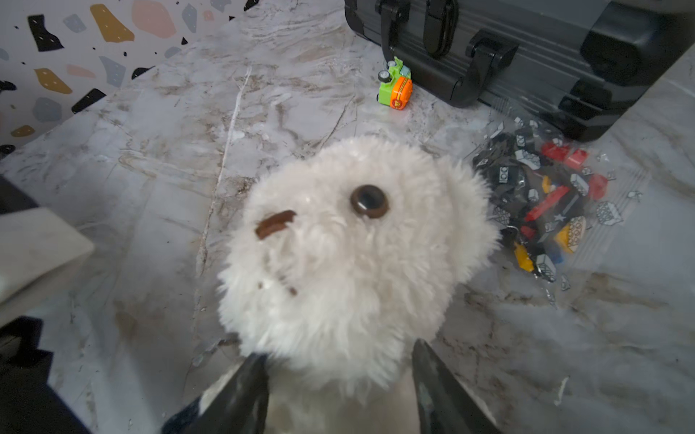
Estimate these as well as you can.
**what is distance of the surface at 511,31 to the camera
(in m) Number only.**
0.200

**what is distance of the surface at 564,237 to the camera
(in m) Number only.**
0.170

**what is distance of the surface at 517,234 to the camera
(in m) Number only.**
0.171

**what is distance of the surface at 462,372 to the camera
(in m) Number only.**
0.162

